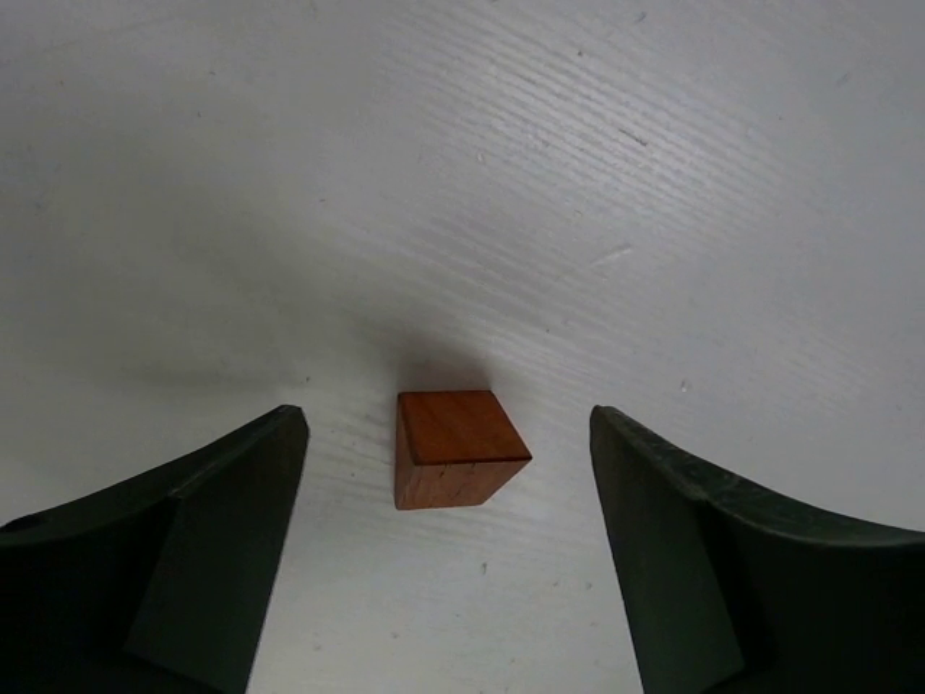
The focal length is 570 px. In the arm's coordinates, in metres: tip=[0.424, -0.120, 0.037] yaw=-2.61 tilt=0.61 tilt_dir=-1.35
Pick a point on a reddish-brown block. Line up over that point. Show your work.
Reddish-brown block: at (460, 447)
Going straight down, the gripper lands at: (444, 416)
Offset right in the image ≈ 0.000 m
Offset up in the image ≈ -0.001 m
Image right, in the arm's axes = (cos(yaw), sin(yaw)) = (cos(-2.61), sin(-2.61)) = (-0.862, -0.507)
Image up, in the arm's axes = (-sin(yaw), cos(yaw)) = (0.507, -0.862)
Move = offset right · image right + offset up · image up = 0.000 · (-0.862, -0.507) + (-0.001) · (0.507, -0.862) = (-0.001, 0.001) m
Target = tip + move = (0.424, -0.120) + (-0.001, 0.001) = (0.423, -0.119) m
Distance to move = √((-0.001)² + 0.001²) = 0.001 m
Lined up before the move (within 0.02 m)? 0.001 < 0.02, so yes
